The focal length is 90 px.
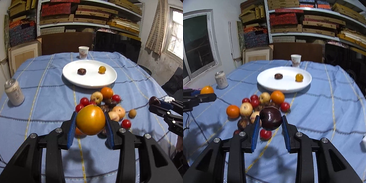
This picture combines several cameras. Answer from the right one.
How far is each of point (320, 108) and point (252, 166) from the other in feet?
0.846

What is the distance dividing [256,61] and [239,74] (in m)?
0.285

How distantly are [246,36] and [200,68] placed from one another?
1.131 metres

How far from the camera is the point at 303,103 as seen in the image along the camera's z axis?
0.949 ft

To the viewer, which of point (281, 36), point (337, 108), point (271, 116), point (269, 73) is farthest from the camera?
point (281, 36)

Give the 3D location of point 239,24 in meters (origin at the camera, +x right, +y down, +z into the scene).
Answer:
(-0.700, -1.396, 1.294)

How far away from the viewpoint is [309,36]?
3.784ft

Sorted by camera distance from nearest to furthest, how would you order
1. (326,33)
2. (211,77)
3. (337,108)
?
(337,108) < (326,33) < (211,77)

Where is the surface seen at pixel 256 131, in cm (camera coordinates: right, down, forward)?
(-1.8, 4.2, 8.2)

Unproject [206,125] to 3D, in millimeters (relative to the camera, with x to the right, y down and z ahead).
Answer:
(-240, 117, 221)

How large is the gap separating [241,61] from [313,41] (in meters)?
1.470

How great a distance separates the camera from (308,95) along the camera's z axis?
32.0 cm

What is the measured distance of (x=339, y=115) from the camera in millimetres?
218

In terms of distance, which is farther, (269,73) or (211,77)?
(211,77)

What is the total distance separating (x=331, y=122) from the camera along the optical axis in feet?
0.669

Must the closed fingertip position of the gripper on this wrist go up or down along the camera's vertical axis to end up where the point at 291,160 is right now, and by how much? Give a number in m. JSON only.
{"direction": "down", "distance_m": 0.100}

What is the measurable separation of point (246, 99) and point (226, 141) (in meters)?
0.236

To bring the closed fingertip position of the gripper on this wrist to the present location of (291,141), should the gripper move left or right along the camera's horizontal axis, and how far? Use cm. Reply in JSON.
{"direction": "right", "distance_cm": 1.9}

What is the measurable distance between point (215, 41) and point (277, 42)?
1.070 meters

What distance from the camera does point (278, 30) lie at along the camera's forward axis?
3.937 ft

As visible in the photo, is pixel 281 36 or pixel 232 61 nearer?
pixel 281 36

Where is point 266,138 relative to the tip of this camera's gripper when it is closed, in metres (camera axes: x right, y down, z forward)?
(-0.014, 0.065, 0.051)

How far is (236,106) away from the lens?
252mm

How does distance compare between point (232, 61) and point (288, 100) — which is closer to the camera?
point (288, 100)

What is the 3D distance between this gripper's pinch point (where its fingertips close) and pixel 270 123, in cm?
2.6

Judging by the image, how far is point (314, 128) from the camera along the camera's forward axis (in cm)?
20.1

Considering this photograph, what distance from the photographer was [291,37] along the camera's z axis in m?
1.239
